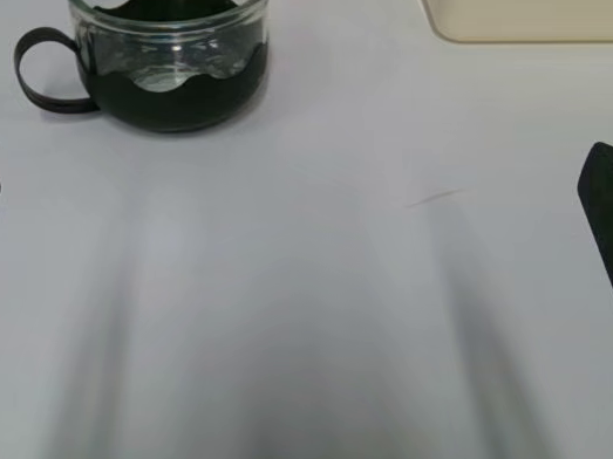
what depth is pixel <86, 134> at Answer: 0.323 m
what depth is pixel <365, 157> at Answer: 0.328 m
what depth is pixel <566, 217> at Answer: 0.311 m
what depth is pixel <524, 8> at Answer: 0.379 m
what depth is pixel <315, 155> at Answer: 0.327 m
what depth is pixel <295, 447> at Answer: 0.233 m
